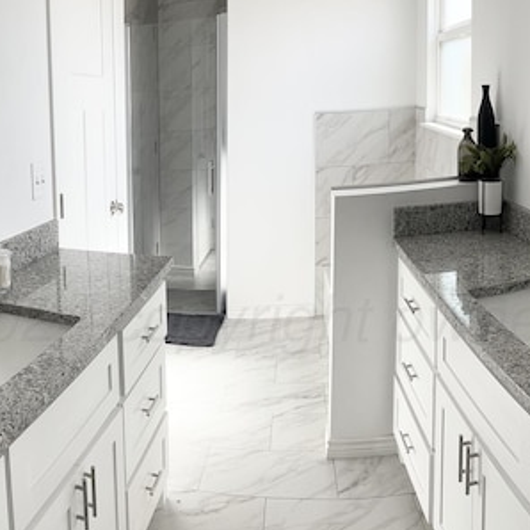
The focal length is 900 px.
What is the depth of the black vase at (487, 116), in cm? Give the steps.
Edges: (487, 84), (487, 149)
Real size ≈ 23.7 cm
Size in pixels = 149 − 84 = 65 px
Depth = focal length × real size ÷ size in pixels = 900 × 23.7 ÷ 65 = 328.2 cm
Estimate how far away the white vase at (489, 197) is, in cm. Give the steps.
Edges: (489, 179), (489, 217)
Real size ≈ 13.5 cm
Size in pixels = 217 − 179 = 38 px
Depth = focal length × real size ÷ size in pixels = 900 × 13.5 ÷ 38 = 319.7 cm
